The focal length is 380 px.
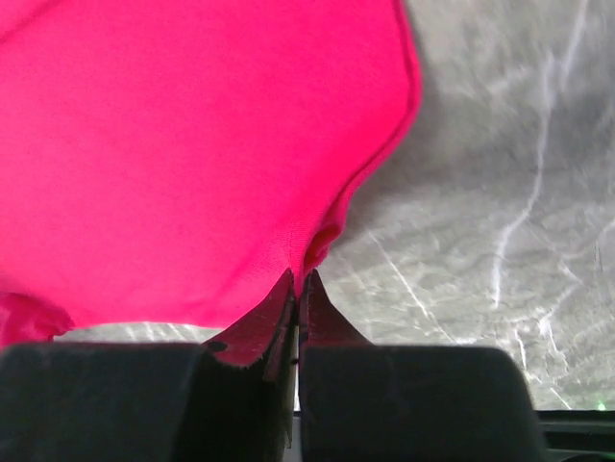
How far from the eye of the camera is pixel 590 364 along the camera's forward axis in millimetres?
176

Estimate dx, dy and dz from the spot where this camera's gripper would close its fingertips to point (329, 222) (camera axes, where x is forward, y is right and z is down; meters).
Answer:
(0.029, 0.012, -0.021)

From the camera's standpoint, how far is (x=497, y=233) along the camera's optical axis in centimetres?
15.7

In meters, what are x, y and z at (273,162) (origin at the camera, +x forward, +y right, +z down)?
(0.178, -0.020, -0.031)

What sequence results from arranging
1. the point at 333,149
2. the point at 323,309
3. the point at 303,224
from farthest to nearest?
the point at 303,224 → the point at 333,149 → the point at 323,309

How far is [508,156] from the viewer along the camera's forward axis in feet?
0.453

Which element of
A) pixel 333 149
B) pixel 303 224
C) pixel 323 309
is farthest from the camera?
pixel 303 224

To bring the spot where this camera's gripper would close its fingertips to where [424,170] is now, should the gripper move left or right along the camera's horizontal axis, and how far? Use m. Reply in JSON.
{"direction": "right", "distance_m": 0.050}

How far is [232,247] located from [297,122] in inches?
3.66

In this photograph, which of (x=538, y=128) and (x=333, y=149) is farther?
(x=333, y=149)

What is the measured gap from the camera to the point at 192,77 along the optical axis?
167mm

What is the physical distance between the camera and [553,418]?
0.203 meters

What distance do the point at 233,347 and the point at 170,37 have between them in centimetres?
14.4

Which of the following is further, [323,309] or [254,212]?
[254,212]

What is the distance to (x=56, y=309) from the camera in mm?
367

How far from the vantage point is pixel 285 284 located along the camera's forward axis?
0.393ft

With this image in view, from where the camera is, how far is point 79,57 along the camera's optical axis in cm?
18.3

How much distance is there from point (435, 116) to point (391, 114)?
16 millimetres

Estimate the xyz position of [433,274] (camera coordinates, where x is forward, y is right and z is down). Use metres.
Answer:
(0.181, 0.057, 0.022)

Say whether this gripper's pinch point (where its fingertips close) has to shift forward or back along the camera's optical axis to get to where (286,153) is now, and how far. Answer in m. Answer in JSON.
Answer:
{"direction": "forward", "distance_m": 0.023}

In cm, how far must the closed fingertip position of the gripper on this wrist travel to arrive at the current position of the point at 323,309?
5.2

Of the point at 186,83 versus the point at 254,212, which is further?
the point at 254,212

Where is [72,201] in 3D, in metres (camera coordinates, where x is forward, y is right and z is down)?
(0.254, -0.165, -0.019)

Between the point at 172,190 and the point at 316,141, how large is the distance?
0.315 ft

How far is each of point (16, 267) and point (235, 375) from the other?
1.319 ft

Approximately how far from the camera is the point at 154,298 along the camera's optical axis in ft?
0.950

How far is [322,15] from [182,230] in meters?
0.149
